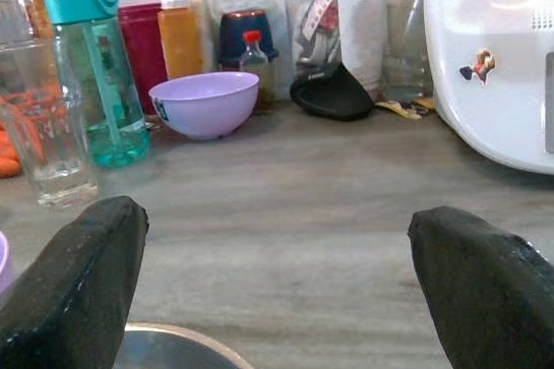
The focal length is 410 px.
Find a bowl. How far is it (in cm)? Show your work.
Pixel: (204, 106)
Edges: (155, 105), (253, 105)
Apparent span = 253 − 155 = 98 px
True span ≈ 11.6 cm
Depth = focal length × true span ÷ apparent span = 410 × 11.6 ÷ 98 = 48.5 cm
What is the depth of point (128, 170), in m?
0.454
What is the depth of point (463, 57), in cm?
32.7
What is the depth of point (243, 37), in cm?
55.0
